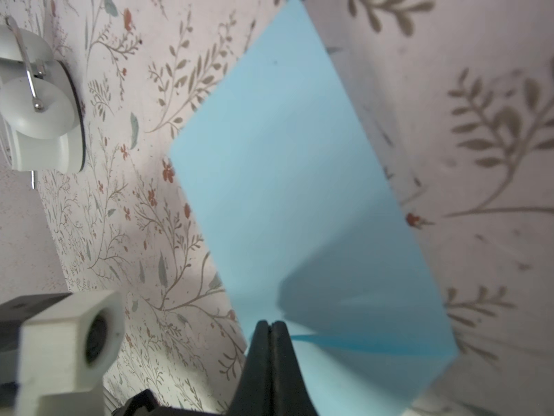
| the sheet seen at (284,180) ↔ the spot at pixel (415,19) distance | 6 centimetres |
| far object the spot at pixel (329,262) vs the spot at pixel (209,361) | The spot at pixel (209,361) |
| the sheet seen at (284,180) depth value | 10 centimetres |
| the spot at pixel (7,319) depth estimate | 9 centimetres |
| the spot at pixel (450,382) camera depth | 8 centimetres |
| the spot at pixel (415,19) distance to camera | 6 centimetres |
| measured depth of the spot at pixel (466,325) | 7 centimetres |
